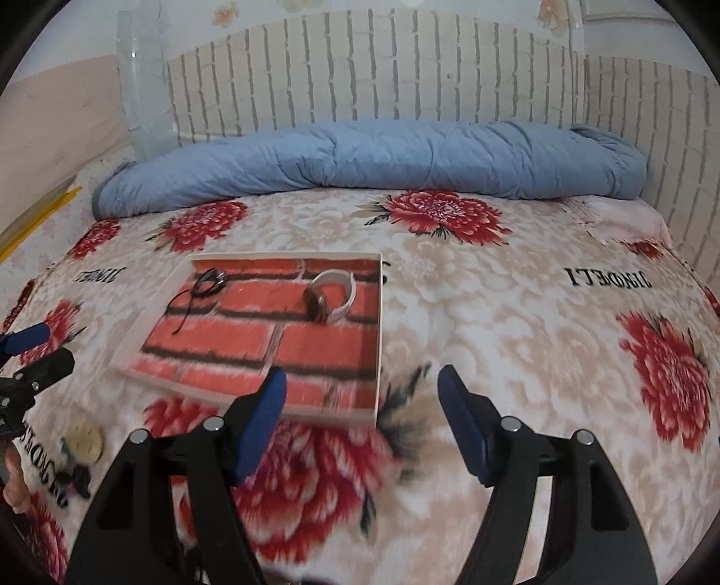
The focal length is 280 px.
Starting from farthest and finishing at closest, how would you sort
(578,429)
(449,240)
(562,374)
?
1. (449,240)
2. (562,374)
3. (578,429)

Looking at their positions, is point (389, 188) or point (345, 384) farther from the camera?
point (389, 188)

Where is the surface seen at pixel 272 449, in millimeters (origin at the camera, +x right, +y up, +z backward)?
(-81, -140, -216)

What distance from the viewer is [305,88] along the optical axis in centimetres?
83.0

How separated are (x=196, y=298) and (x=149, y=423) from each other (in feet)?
0.677

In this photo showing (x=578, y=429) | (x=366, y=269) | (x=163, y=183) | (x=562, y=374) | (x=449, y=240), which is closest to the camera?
(x=578, y=429)

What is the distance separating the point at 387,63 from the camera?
0.753 meters

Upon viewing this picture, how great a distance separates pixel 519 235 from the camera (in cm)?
48.2

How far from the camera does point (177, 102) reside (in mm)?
805

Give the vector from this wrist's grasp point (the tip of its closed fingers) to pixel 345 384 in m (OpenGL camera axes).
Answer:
(-0.017, -0.053, -0.140)

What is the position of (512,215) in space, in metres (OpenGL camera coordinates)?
(0.349, 0.183, -0.552)

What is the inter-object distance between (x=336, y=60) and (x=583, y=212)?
96.9cm

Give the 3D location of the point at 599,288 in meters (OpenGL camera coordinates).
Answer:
(0.416, 0.011, -0.351)

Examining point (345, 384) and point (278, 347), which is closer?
point (345, 384)

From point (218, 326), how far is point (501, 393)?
0.345 metres

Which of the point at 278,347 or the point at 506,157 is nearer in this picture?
the point at 278,347

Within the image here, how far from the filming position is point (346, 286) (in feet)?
1.209

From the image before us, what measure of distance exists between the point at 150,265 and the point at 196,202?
0.313 m

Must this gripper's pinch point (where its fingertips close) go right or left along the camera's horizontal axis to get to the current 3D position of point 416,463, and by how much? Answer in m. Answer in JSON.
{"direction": "right", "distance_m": 0.046}

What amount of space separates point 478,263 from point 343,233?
0.240m

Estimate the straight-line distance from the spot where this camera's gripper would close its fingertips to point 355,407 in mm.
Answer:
138

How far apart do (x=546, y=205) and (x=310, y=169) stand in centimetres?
64.0

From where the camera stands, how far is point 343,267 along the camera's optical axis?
403 mm

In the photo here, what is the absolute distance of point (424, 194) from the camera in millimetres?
641

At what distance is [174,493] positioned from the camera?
0.166 meters

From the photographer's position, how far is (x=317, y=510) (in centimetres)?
17.6

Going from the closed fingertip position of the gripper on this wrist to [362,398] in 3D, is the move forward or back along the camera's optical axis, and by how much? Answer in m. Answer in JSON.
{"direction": "forward", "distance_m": 0.126}
